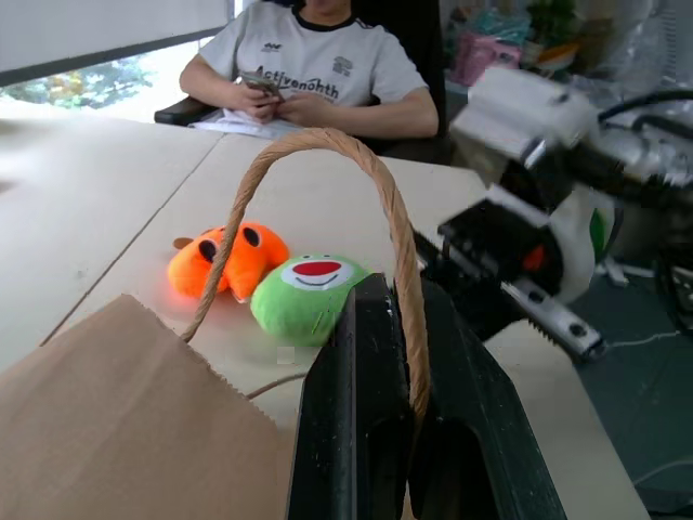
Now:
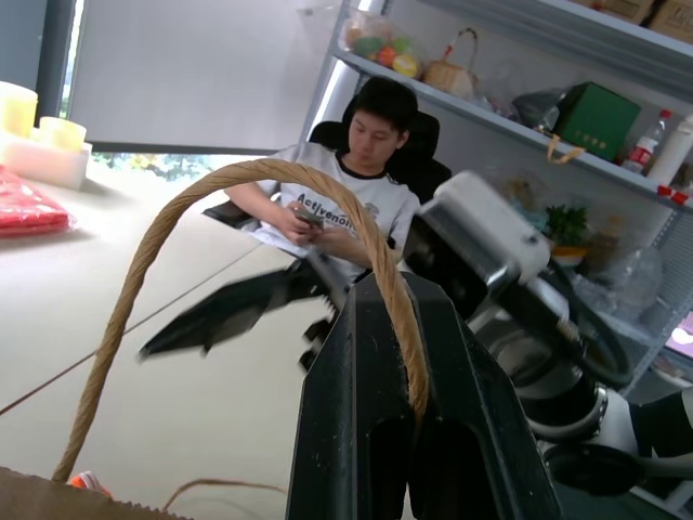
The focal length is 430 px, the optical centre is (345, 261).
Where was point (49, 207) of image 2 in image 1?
out of view
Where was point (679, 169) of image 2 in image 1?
out of view
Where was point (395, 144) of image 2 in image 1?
out of view
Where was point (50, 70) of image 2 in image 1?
out of view
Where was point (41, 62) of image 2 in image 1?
out of view
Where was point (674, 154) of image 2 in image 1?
out of view
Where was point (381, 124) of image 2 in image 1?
out of view
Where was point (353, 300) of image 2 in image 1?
on the gripper
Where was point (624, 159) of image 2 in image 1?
out of view
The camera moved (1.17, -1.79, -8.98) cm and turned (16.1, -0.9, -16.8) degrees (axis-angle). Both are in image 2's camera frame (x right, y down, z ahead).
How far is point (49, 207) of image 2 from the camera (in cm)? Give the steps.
Same point in image 1: out of view, so can't triangulate
Depth by eye ≈ 54.2 cm
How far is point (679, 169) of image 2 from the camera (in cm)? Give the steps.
Same point in image 1: out of view, so can't triangulate
Depth by eye ≈ 136.0 cm
